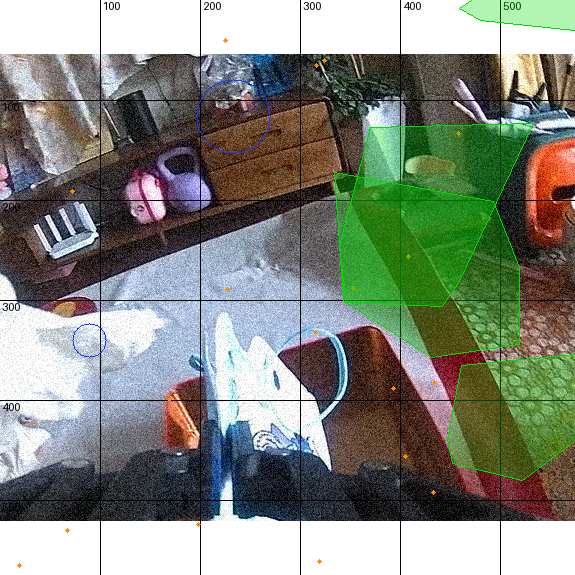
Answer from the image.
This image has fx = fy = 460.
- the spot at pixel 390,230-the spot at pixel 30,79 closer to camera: The spot at pixel 390,230.
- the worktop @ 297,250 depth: 561 millimetres.
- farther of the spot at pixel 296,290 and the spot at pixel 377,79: The spot at pixel 377,79.
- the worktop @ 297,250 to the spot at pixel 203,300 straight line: 131 millimetres.
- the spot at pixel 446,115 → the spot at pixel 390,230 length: 1317 millimetres.
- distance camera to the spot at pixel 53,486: 76 millimetres.
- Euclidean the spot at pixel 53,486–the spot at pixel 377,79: 1712 millimetres.
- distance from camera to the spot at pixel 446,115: 1543 millimetres.
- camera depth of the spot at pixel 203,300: 549 millimetres.
